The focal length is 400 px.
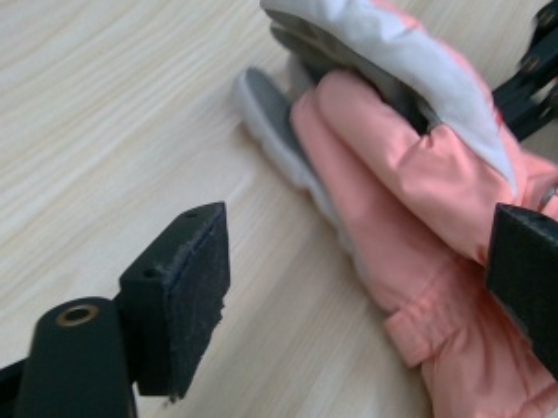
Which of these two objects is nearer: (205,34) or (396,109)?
(396,109)

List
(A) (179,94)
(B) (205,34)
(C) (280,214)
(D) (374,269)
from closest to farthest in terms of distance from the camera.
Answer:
(D) (374,269) < (C) (280,214) < (A) (179,94) < (B) (205,34)

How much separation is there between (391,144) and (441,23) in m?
0.195

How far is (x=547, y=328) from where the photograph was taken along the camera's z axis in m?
0.070

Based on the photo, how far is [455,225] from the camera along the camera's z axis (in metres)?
0.147

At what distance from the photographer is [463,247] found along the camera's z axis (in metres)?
0.148

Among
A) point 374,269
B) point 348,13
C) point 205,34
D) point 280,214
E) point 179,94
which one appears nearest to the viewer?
point 348,13

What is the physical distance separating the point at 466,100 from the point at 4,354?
20.0 centimetres

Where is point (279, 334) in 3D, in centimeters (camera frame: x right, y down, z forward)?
(0.0, 5.5, 17.7)

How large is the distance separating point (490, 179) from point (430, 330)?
0.068m

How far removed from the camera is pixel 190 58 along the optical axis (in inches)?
9.63

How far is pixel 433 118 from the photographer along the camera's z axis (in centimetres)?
15.1

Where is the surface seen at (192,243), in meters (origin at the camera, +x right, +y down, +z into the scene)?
(-0.017, 0.007, 0.081)

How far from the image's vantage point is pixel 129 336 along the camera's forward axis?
7.1 cm

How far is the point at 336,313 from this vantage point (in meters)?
0.184

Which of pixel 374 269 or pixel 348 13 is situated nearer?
pixel 348 13

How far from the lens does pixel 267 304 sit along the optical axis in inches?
7.18

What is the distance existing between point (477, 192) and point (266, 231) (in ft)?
0.326

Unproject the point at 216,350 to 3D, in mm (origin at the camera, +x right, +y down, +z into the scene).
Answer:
(-26, 59, 172)

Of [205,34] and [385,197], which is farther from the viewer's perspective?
[205,34]

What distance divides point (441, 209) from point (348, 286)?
63 millimetres

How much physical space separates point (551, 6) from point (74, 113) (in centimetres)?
23.7

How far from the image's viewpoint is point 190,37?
0.252m
